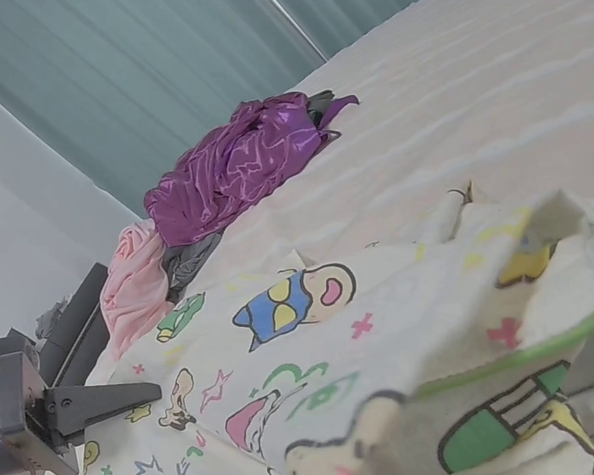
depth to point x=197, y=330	0.20 metres
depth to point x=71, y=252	2.12 metres
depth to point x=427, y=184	0.23 metres
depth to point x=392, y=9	1.32 metres
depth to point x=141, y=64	1.70 metres
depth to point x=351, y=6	1.35 metres
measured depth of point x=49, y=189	2.10 metres
